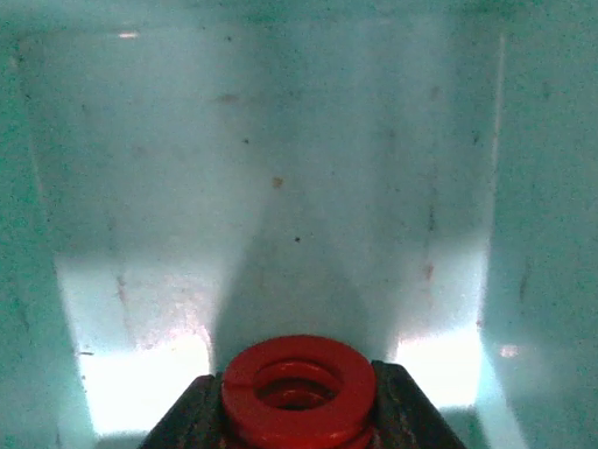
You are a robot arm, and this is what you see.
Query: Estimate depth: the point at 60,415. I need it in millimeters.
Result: 90
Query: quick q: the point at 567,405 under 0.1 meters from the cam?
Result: yes
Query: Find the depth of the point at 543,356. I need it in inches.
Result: 3
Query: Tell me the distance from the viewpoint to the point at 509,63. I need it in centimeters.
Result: 8
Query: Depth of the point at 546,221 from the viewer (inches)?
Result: 3
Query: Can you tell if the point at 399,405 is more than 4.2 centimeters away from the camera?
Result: yes
